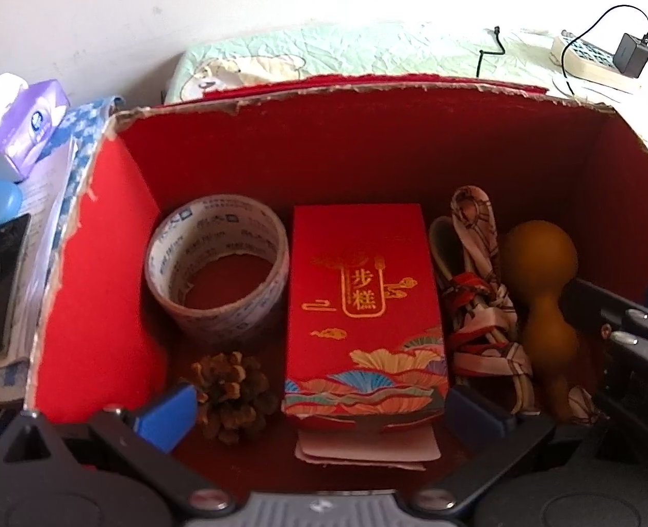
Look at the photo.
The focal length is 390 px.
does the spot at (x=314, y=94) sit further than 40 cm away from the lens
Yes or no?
no
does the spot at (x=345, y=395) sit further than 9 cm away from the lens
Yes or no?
yes
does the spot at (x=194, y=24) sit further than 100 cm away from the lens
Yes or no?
no
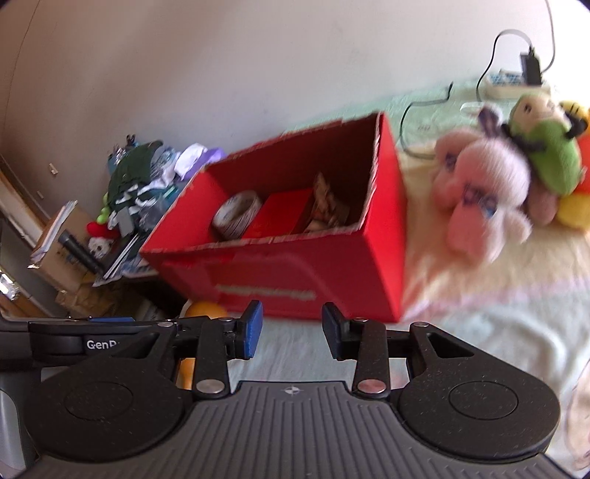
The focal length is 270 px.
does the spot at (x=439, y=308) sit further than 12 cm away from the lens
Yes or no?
yes
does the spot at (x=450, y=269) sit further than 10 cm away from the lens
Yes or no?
yes
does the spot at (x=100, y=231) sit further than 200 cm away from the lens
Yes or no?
no
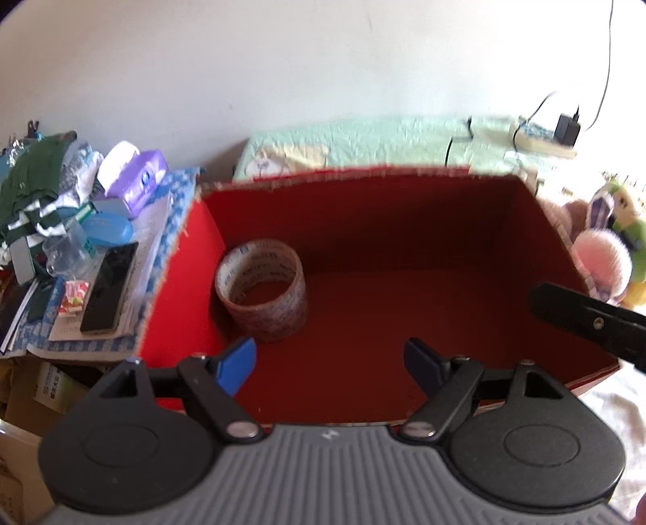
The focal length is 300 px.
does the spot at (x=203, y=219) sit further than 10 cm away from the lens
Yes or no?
yes
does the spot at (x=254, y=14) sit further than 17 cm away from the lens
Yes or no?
yes
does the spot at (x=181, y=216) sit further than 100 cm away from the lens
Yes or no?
no
